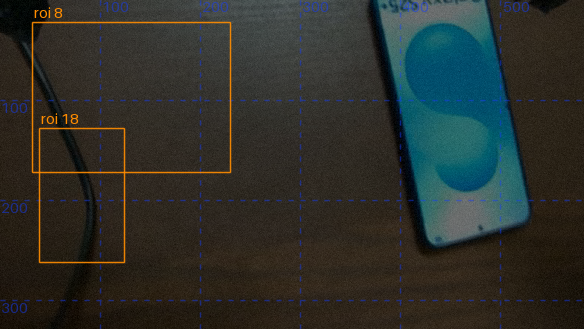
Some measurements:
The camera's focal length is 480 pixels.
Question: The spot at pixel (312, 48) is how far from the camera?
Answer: 277 mm

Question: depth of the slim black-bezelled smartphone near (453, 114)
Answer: 281 mm

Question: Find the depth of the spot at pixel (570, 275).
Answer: 300 mm

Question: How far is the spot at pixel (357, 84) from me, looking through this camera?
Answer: 280 mm

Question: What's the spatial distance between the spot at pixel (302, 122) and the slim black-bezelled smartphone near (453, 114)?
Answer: 91 mm

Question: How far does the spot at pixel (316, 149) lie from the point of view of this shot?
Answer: 275 mm

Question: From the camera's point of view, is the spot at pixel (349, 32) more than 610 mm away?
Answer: no

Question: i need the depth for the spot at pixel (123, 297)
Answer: 255 mm

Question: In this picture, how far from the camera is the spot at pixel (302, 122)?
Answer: 274 mm

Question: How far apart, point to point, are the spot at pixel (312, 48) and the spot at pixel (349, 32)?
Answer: 25 mm

